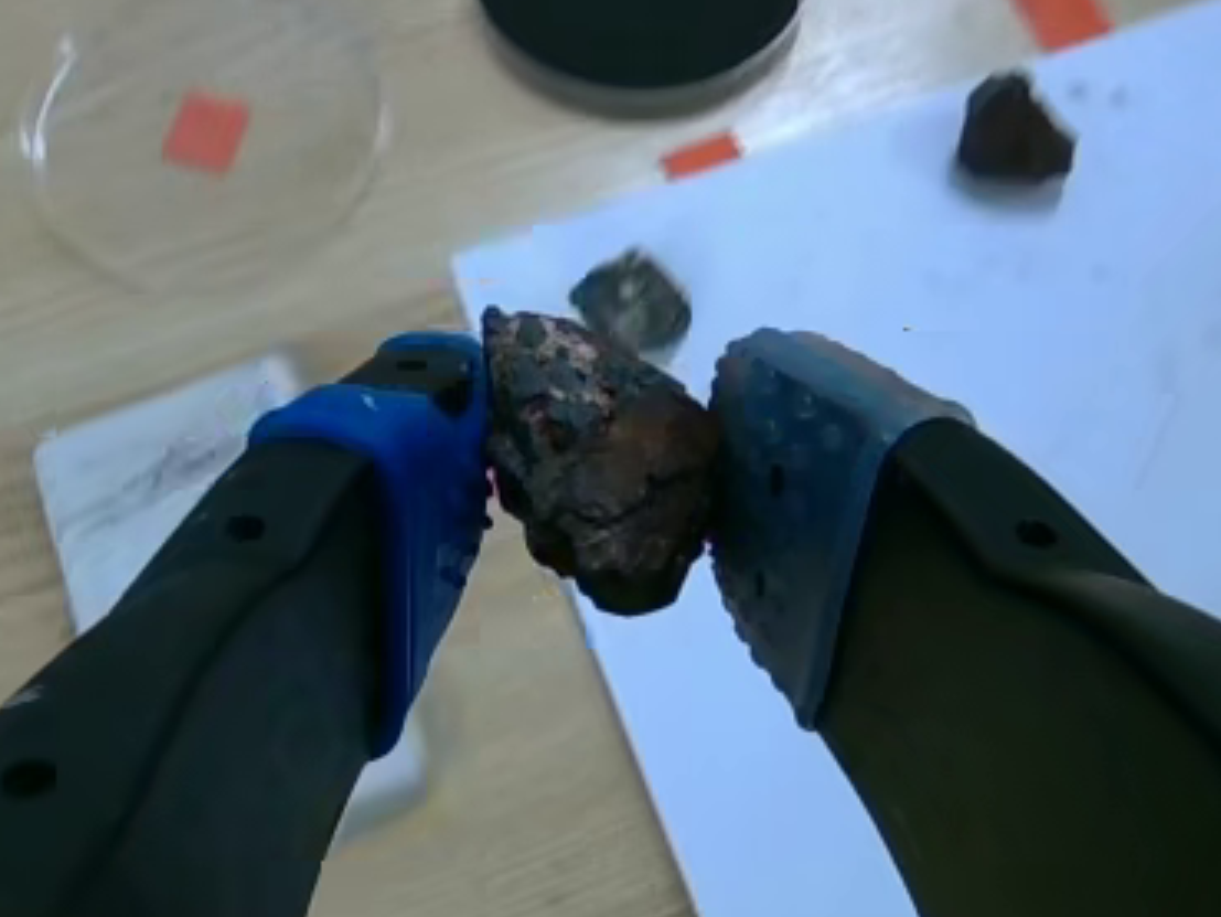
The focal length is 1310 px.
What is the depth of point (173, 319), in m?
0.315
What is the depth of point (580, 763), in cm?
27.1
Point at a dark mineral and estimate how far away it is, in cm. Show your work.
Location: (600, 451)
Opposite edges: (600, 339), (600, 607)
Apparent size = 607 − 339 = 268 px
Real size ≈ 2.8 cm
Distance from the camera = focal length × real size / apparent size = 1310 × 2.8 / 268 = 13.7 cm
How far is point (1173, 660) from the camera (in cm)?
8.3
